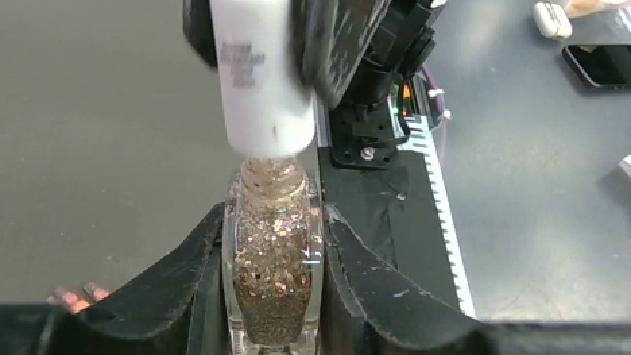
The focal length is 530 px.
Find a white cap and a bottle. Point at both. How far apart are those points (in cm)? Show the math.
White cap: at (268, 108), depth ≈ 8.7 cm
Bottle: at (271, 228), depth ≈ 10.5 cm
Offset across the image ≈ 2.2 cm
Depth offset = 10.5 − 8.7 = 1.8 cm
Straight-line distance = √(offset across the image² + depth offset²) = √(2.2² + 1.8²) = 2.8 cm
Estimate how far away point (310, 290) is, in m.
0.107
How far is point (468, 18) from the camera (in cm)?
70.1
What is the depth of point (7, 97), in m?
0.465
